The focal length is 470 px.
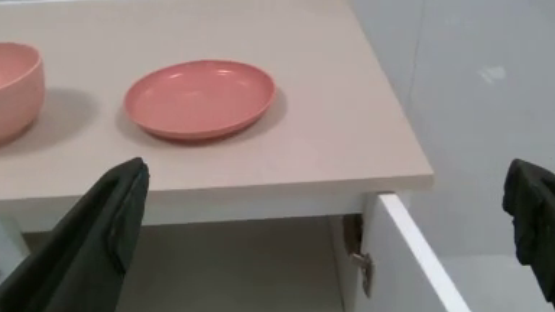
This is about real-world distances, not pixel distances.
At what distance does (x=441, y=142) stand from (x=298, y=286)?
1.920 ft

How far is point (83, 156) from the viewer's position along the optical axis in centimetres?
48.6

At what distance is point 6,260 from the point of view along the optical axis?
1.594 ft

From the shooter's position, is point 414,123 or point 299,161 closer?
point 299,161

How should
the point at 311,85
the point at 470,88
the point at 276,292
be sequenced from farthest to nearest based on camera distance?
1. the point at 470,88
2. the point at 276,292
3. the point at 311,85

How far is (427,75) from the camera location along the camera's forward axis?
1.034m

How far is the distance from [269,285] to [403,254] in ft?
1.326

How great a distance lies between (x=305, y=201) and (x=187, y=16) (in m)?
0.468

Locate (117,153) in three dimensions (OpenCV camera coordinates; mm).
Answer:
(-163, -1, 486)

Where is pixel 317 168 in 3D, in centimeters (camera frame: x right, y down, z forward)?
(3.7, 1.2, 45.0)

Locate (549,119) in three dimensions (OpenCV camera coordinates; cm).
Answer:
(65.9, -8.9, 112.3)

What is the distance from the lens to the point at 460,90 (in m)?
1.061

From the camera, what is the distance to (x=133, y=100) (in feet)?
1.789

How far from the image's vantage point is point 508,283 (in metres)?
1.185

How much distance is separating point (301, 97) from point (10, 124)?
307 millimetres

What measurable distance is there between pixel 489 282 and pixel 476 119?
433 mm

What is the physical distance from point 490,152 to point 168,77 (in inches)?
35.23

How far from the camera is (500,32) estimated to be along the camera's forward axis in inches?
38.50

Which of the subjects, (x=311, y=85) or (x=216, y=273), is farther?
(x=216, y=273)

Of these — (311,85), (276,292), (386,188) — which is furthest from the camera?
(276,292)

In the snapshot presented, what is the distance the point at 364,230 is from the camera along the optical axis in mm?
489

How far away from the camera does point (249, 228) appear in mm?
871

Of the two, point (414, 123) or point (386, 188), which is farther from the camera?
point (414, 123)
